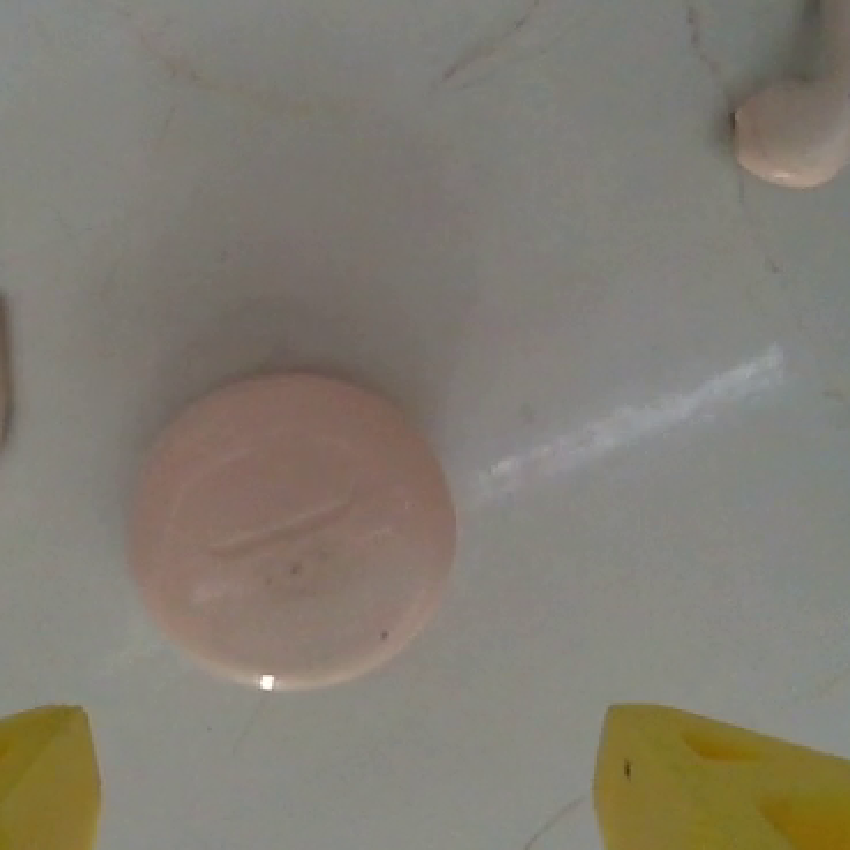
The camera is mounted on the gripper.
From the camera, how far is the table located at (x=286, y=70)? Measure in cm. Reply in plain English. 12.7 centimetres from the camera.
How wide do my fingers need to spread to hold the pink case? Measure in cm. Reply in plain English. Somewhere near 4.8 centimetres.
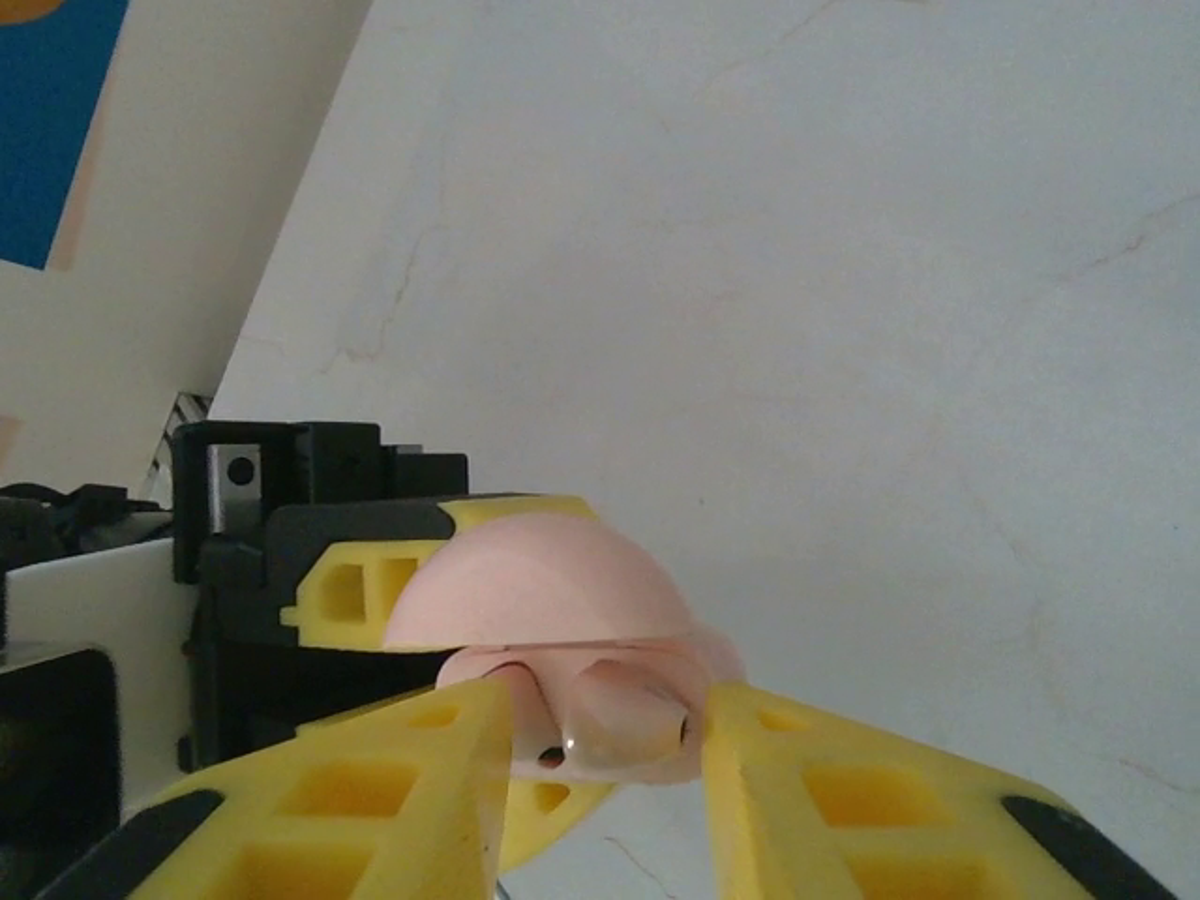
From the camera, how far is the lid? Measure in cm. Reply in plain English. 9.6 centimetres from the camera.
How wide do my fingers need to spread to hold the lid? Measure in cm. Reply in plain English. Somewhere near 1.8 centimetres.
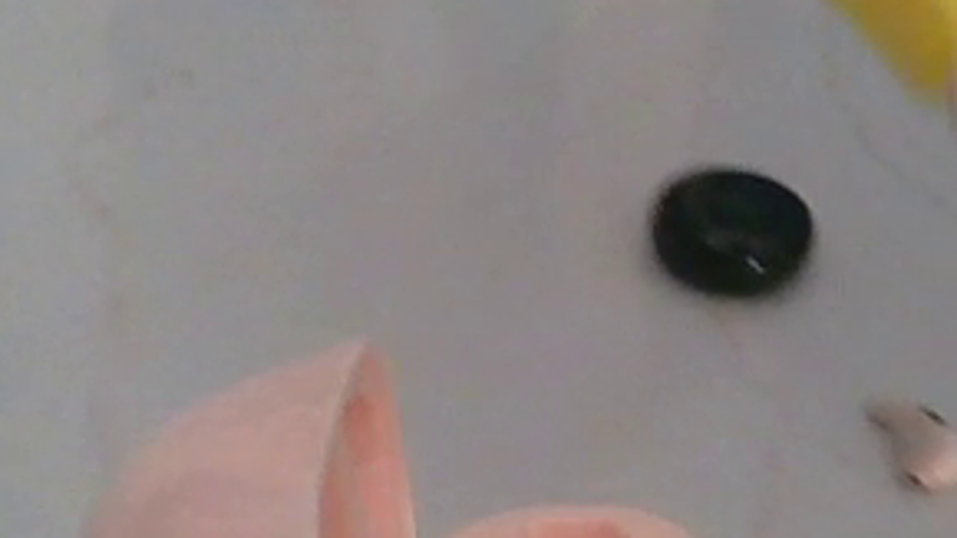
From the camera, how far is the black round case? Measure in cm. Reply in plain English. 36.9 centimetres from the camera.
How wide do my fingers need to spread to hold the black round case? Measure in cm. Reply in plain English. Somewhere near 4.8 centimetres.
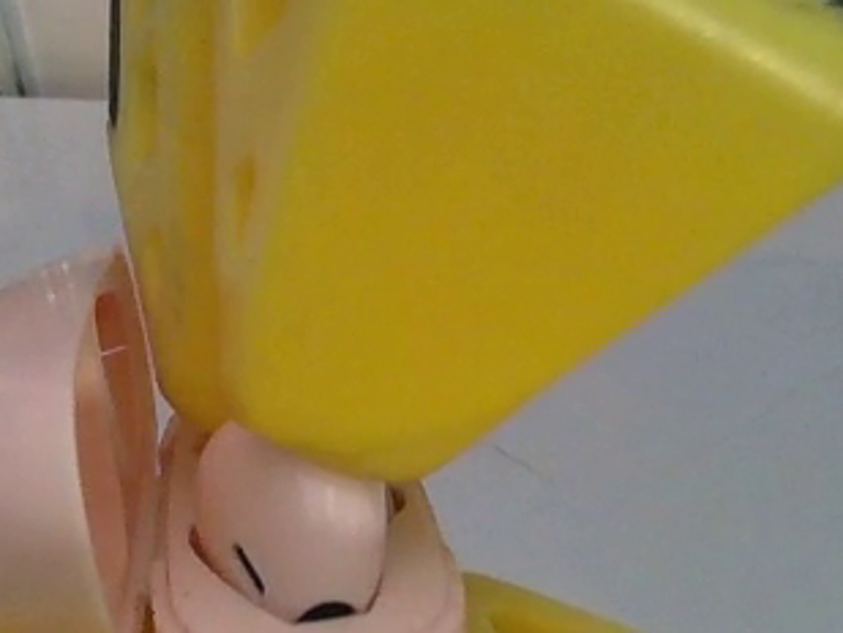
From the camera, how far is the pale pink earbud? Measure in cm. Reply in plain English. 6.3 centimetres from the camera.
